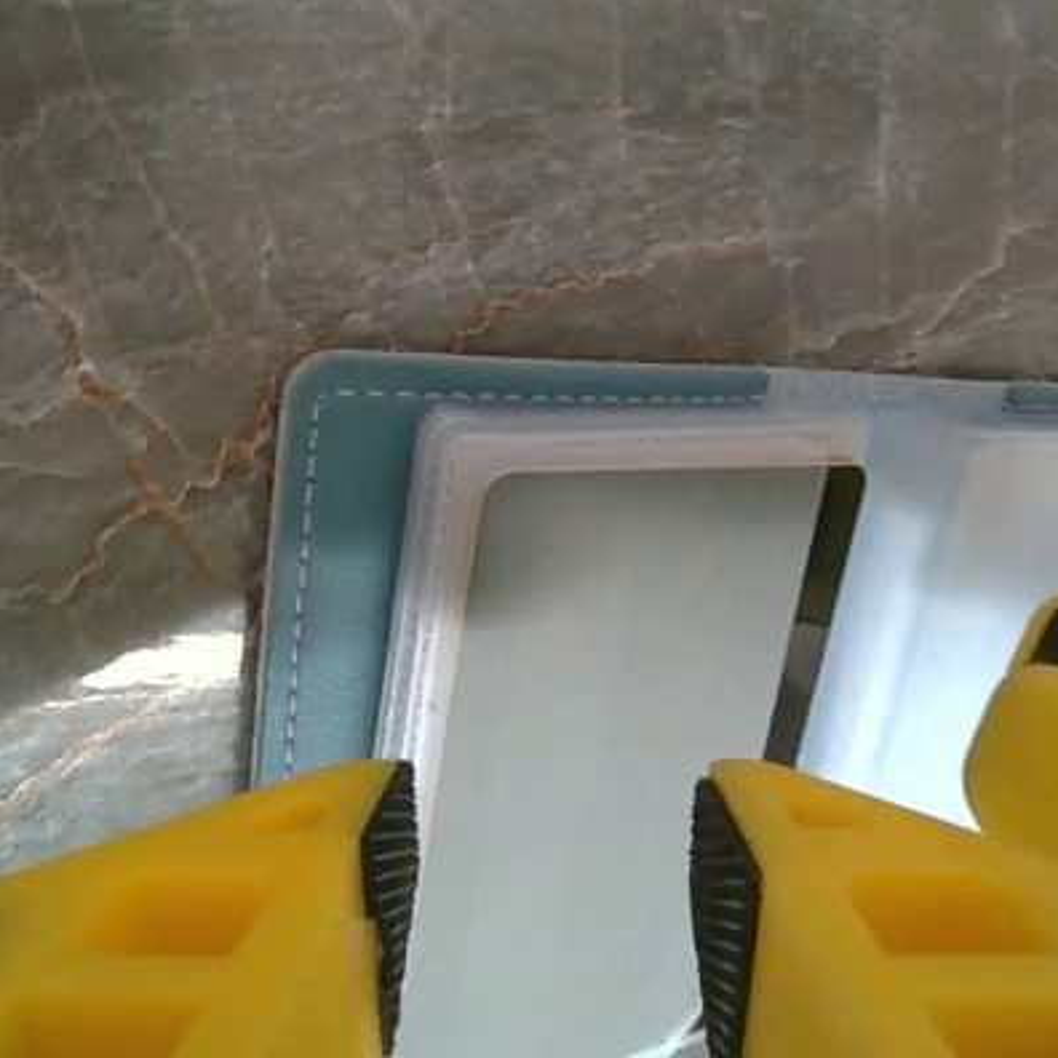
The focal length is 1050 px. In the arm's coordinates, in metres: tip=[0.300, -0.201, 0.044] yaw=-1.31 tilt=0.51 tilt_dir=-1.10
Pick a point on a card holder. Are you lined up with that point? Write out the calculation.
Card holder: at (335, 578)
Spot straight below the gripper: (456, 686)
Offset right in the image ≈ -0.011 m
Offset up in the image ≈ 0.013 m
Image right, in the arm's axes = (cos(yaw), sin(yaw)) = (cos(-1.31), sin(-1.31)) = (0.258, -0.966)
Image up, in the arm's axes = (-sin(yaw), cos(yaw)) = (0.966, 0.258)
Move = offset right * image right + offset up * image up = -0.011 * (0.258, -0.966) + 0.013 * (0.966, 0.258) = (0.010, 0.014) m
New position = tip + move = (0.300, -0.201) + (0.010, 0.014) = (0.310, -0.187) m
Length of the move = sqrt(0.010^2 + 0.014^2) = 0.017 m
Lined up (within 0.02 m)? 0.017 < 0.02, so yes
